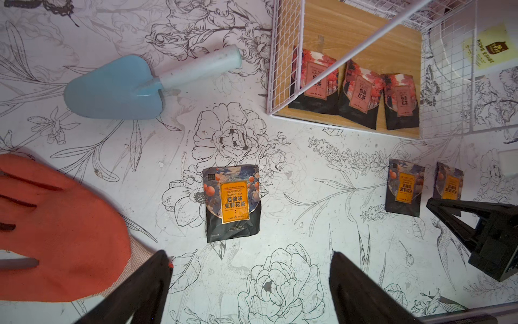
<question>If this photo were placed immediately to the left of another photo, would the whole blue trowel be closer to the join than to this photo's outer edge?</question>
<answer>no</answer>
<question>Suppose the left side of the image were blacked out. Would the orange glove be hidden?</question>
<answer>yes</answer>
